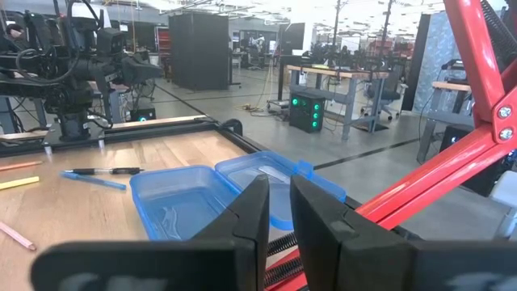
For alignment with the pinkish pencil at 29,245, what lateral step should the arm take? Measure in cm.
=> From here, 30.2 centimeters left.
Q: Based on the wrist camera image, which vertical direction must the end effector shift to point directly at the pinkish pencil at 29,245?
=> The gripper should go down.
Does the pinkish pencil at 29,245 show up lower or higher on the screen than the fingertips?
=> In the shot, the pinkish pencil at 29,245 appears lower than the fingertips.
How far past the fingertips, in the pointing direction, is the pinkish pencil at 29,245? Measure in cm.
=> Roughly 17.0 centimeters ahead of the tips.
